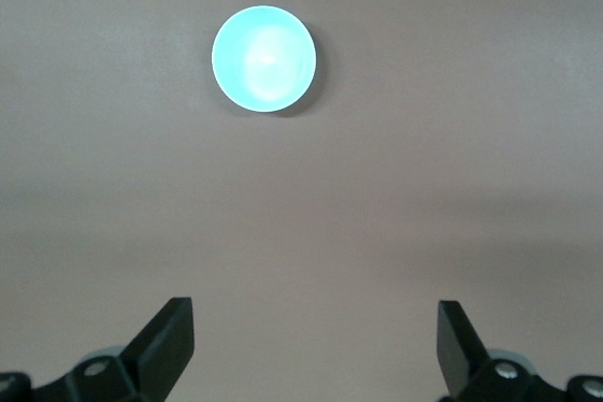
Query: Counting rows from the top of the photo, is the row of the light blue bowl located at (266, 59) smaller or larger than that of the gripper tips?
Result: smaller
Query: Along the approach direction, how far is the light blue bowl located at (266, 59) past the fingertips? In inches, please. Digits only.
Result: 14.5
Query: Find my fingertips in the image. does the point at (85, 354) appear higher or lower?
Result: lower
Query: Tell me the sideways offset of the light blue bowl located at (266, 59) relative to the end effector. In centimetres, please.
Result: 8.5 left
